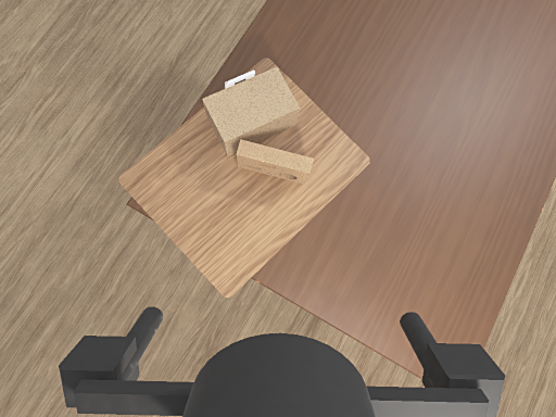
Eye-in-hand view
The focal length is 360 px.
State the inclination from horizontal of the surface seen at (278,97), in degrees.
0
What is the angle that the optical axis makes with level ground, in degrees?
79
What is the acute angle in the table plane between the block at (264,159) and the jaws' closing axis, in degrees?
13
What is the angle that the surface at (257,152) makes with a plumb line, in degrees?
90
